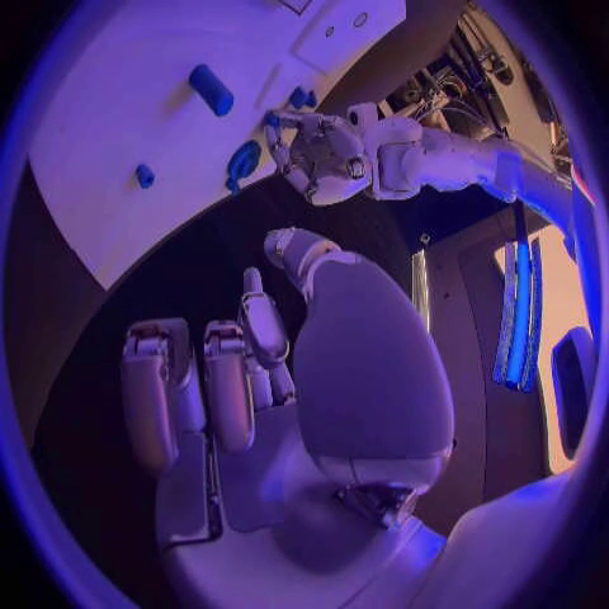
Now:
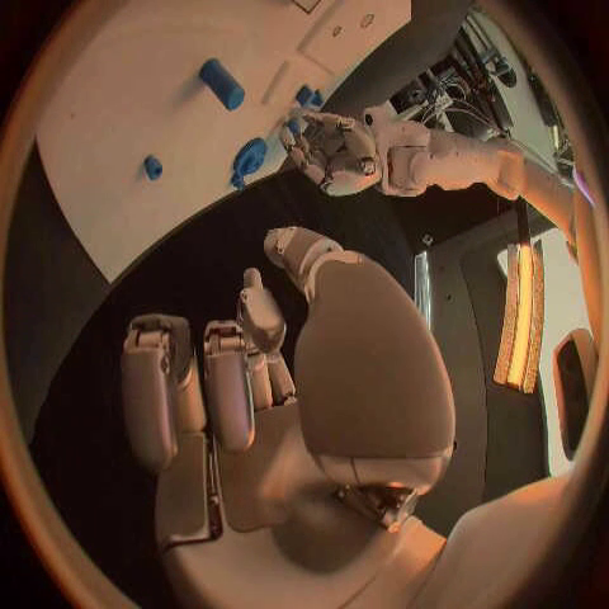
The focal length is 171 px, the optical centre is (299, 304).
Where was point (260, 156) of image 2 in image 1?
[255, 159]
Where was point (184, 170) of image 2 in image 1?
[177, 176]
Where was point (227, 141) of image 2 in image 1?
[220, 146]
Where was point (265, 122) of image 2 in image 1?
[258, 126]
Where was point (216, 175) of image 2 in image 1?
[210, 180]
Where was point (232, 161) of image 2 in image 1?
[226, 165]
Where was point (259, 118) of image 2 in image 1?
[252, 122]
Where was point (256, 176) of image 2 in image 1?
[251, 180]
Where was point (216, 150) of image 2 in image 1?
[209, 155]
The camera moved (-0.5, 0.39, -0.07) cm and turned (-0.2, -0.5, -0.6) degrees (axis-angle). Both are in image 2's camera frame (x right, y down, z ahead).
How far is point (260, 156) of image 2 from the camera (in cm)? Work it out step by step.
Same point in image 1: (255, 159)
Lens distortion: too large to triangulate
Depth ≈ 23.1 cm
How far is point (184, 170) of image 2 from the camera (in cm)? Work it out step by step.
Same point in image 1: (177, 176)
Lens distortion: too large to triangulate
Depth ≈ 14.4 cm
